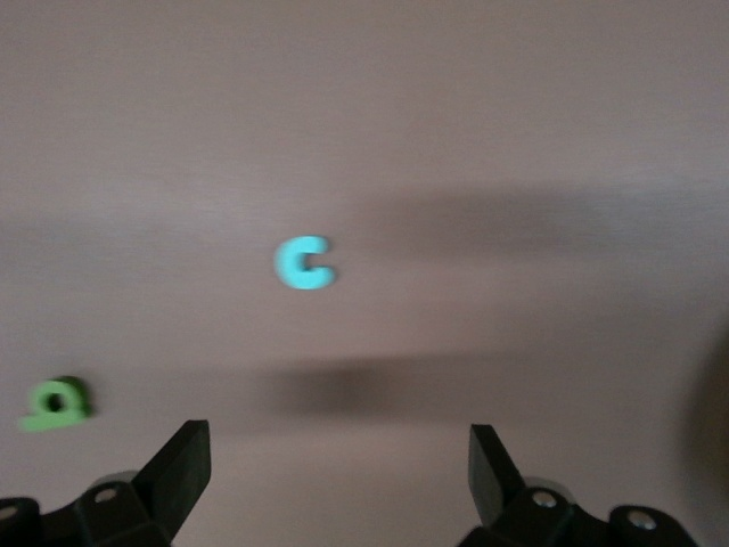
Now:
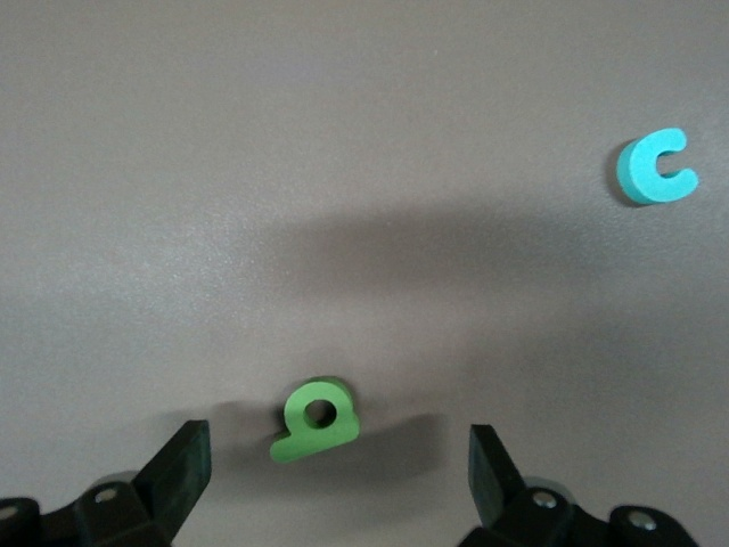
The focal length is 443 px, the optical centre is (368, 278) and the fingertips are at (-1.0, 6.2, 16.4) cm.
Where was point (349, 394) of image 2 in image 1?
[78, 392]
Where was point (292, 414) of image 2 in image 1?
[34, 399]
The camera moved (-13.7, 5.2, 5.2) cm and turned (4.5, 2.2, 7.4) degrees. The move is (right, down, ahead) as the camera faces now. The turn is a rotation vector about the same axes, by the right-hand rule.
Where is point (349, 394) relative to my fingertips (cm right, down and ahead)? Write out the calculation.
Match in image 1: (78, 392)
Lens distortion: small
With the camera's turn undone = (78, 392) rotated by (-4.5, -2.2, -7.4) degrees = (65, 473)
Disparity in x = 65 − 349 = -284 px
Pixels from centre = 65 − 368 = -303 px
Depth = (focal length × move right − pixels from centre × move ahead) / disparity = (443 × (-13.7) − (-303) × 5.2) / (-284) = (-6069.1 − (-1575.6)) / (-284) = -4493.5 / (-284) = 15.8 cm
Right of the camera = (x − centre x) × depth / focal length = (349 − 368) × 15.8 / 443 = -0.7 cm
Down from the camera = (y − centre y) × depth / focal length = (394 − 278) × 15.8 / 443 = 4.1 cm
Offset = (right, down, depth) − fingertips = (-0.7, 4.1, 15.8) − (-1.0, 6.2, 16.4) = (0.3, -2.1, -0.6) cm
Between the fingers? no
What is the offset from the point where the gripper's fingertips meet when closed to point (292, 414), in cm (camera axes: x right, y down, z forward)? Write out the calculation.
Match in image 1: (34, 399)
Lens distortion: small
With the camera's turn undone = (34, 399) rotated by (-4.5, -2.2, -7.4) degrees = (18, 488)
Disparity in x = 18 − 292 = -274 px
Pixels from centre = 18 − 368 = -350 px
Depth = (focal length × move right − pixels from centre × move ahead) / disparity = (443 × (-13.7) − (-350) × 5.2) / (-274) = (-6069.1 − (-1820)) / (-274) = -4249.1 / (-274) = 15.5 cm
Right of the camera = (x − centre x) × depth / focal length = (292 − 368) × 15.5 / 443 = -2.7 cm
Down from the camera = (y − centre y) × depth / focal length = (414 − 278) × 15.5 / 443 = 4.8 cm
Offset = (right, down, depth) − fingertips = (-2.7, 4.8, 15.5) − (-1.0, 6.2, 16.4) = (-1.7, -1.4, -0.9) cm
Between the fingers? maybe
